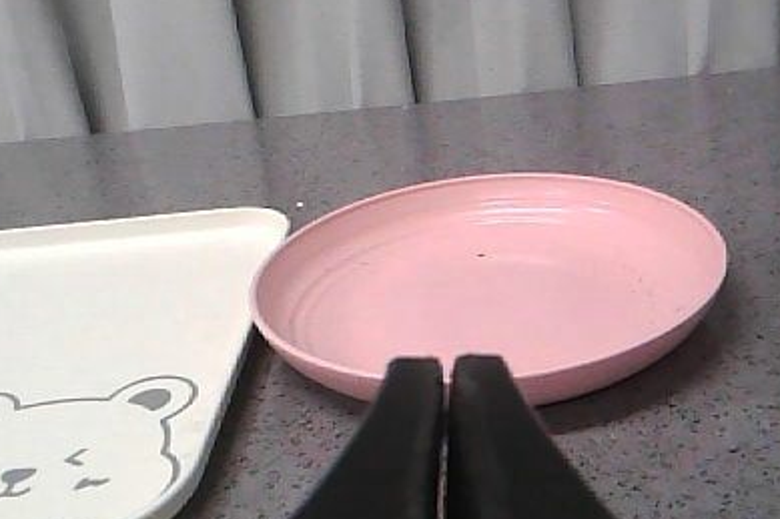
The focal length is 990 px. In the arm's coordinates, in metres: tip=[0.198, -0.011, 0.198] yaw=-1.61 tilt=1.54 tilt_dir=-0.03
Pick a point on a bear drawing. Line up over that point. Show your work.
Bear drawing: at (5, 471)
Spot straight below the gripper: below the picture
Offset right in the picture ≈ -0.171 m
Offset up in the picture ≈ 0.187 m
Picture right, in the arm's axes = (cos(yaw), sin(yaw)) = (cos(-1.61), sin(-1.61)) = (-0.039, -0.999)
Picture up, in the arm's axes = (-sin(yaw), cos(yaw)) = (0.999, -0.039)
Move = offset right × picture right + offset up × picture up = -0.171 × (-0.039, -0.999) + 0.187 × (0.999, -0.039) = (0.193, 0.164) m
Goal = tip + move = (0.198, -0.011) + (0.193, 0.164) = (0.391, 0.153) m
Distance to move = √(0.193² + 0.164²) = 0.253 m
Lined up before moving (within 0.02 m)? 0.253 ≥ 0.02, so no
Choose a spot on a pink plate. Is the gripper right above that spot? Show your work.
Pink plate: at (576, 277)
Spot straight below the gripper: below the picture
Offset right in the picture ≈ 0.043 m
Offset up in the picture ≈ 0.298 m
Picture right, in the arm's axes = (cos(yaw), sin(yaw)) = (cos(-1.61), sin(-1.61)) = (-0.039, -0.999)
Picture up, in the arm's axes = (-sin(yaw), cos(yaw)) = (0.999, -0.039)
Move = offset right × picture right + offset up × picture up = 0.043 × (-0.039, -0.999) + 0.298 × (0.999, -0.039) = (0.296, -0.055) m
Goal = tip + move = (0.198, -0.011) + (0.296, -0.055) = (0.494, -0.066) m
Distance to move = √(0.296² + (-0.055)²) = 0.301 m
Lined up (within 0.02 m)? 0.301 ≥ 0.02, so no
